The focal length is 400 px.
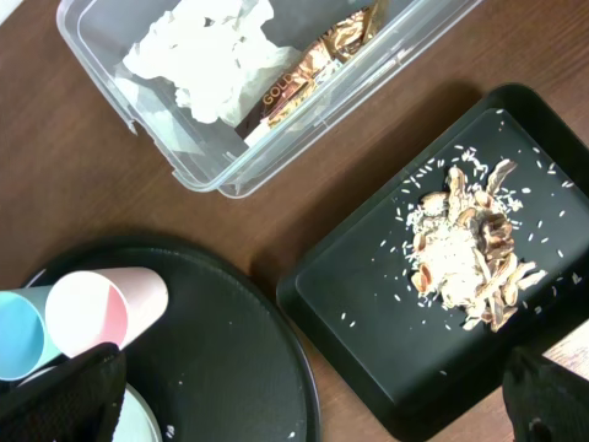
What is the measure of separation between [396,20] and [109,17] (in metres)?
0.23

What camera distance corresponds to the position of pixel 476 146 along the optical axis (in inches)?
13.57

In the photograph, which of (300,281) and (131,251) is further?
(131,251)

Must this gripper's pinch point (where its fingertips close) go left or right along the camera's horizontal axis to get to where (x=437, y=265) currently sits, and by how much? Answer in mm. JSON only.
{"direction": "right", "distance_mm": 124}

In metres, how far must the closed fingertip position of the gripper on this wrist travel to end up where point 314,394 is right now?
0.30

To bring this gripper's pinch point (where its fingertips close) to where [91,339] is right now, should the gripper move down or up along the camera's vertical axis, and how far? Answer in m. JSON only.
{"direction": "down", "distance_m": 0.067}

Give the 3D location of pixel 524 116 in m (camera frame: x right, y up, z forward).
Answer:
(0.195, 0.089, 0.326)

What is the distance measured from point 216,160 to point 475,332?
27.7 centimetres

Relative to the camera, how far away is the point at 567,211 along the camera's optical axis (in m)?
0.33

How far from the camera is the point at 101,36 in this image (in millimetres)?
334

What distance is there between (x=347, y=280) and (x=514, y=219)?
6.20 inches

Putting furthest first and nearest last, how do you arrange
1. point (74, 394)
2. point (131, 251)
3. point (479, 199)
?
point (131, 251) → point (479, 199) → point (74, 394)

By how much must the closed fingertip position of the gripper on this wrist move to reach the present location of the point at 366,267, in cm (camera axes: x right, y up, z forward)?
(6.3, -0.8, 27.4)

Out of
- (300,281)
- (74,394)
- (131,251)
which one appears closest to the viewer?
(74,394)

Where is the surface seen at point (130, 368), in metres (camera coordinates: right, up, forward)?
(-0.170, -0.154, 0.420)

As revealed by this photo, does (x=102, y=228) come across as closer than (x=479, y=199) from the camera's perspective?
No

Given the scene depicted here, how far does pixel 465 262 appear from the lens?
1.119 feet

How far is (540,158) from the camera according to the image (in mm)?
335

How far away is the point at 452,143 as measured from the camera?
0.35m

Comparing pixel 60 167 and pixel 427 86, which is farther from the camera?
pixel 60 167

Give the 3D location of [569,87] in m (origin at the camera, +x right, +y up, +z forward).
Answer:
(0.239, 0.116, 0.332)

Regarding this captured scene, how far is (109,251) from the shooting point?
16.33 inches

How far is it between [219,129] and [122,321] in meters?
0.19

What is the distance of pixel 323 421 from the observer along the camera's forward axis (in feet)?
1.26

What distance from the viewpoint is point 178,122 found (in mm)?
363

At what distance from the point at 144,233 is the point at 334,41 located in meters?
0.26

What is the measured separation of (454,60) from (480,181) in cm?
11.1
